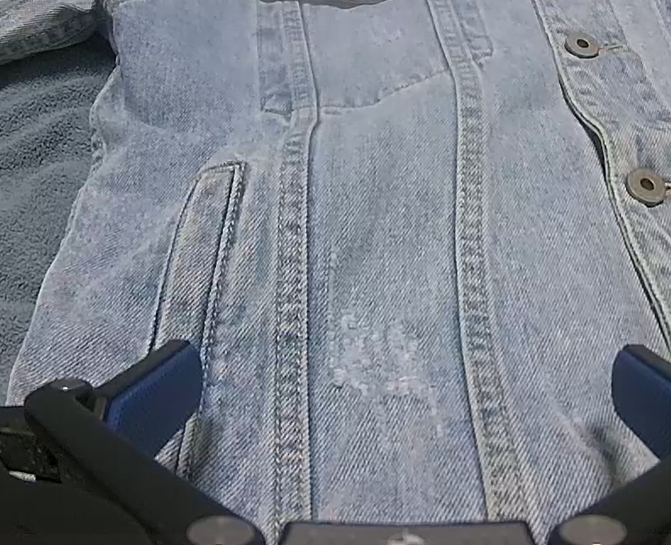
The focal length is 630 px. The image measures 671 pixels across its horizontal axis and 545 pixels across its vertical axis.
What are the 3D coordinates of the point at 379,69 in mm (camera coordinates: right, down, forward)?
(21, -99, 304)

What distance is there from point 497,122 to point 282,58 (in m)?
0.119

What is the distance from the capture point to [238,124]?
0.291 meters

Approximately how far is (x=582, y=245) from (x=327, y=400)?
112 millimetres

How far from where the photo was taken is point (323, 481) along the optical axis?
19.2 cm

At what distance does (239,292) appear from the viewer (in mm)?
232

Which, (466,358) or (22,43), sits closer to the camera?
(466,358)

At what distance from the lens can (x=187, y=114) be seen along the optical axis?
0.975 feet

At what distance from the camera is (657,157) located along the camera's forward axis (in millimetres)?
250

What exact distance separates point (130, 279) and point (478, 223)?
136 millimetres

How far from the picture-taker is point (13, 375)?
0.723 feet

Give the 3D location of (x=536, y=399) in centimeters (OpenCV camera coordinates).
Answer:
(6.5, 4.2, 19.9)

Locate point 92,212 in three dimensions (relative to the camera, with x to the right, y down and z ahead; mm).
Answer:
(-106, -24, 264)

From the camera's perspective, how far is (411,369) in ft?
0.691

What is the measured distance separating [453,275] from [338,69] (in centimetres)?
13.6

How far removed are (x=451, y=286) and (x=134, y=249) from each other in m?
0.126

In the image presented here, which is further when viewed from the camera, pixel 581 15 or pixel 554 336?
pixel 581 15

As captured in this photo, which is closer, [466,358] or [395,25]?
[466,358]

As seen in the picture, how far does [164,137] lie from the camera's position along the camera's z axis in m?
0.289

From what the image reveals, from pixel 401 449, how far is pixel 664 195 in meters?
0.151

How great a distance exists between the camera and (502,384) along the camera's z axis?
0.203 m
